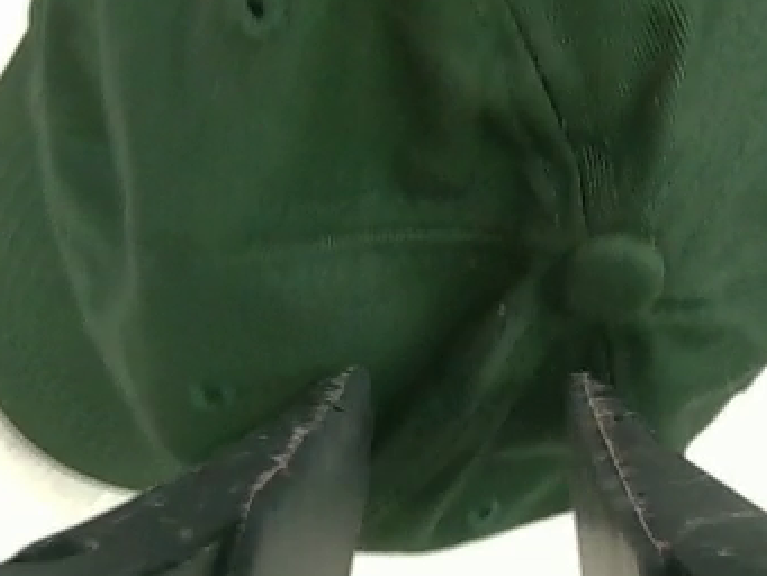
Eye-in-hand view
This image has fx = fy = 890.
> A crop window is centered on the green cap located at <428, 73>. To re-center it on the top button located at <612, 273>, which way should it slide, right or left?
right
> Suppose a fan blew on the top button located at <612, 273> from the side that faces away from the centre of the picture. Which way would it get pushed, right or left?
left
